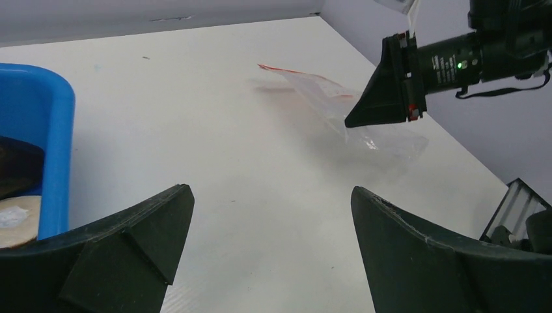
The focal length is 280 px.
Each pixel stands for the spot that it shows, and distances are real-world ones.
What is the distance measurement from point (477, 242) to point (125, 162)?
408mm

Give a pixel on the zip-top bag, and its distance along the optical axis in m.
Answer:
(331, 112), 0.593 m

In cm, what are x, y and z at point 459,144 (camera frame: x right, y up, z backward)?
(45.6, 3.9, -71.0)

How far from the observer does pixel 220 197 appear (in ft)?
1.319

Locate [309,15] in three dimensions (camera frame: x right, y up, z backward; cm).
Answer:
(9.4, 45.6, -88.7)

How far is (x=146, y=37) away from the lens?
0.548m

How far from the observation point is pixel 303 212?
0.433 meters

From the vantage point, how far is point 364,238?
0.407 ft

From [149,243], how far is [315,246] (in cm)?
33.5

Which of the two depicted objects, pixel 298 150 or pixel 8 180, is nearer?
pixel 8 180

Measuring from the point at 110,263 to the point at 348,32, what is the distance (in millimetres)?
914

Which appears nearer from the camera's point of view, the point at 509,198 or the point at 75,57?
the point at 75,57

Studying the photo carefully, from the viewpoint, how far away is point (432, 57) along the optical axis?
0.298 metres

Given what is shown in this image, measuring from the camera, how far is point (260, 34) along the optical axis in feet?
2.266

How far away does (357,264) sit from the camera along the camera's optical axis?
413mm

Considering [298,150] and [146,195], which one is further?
[298,150]

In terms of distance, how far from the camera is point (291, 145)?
0.508 m

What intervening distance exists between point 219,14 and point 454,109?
63.2 centimetres
